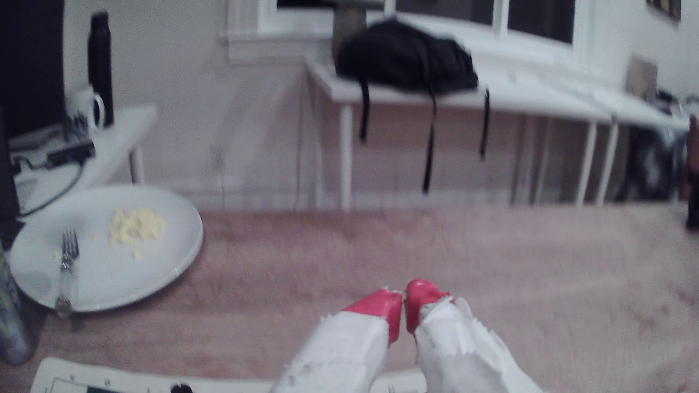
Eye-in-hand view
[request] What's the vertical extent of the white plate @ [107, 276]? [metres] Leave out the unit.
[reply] 0.015
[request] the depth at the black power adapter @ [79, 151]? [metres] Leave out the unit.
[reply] 0.571
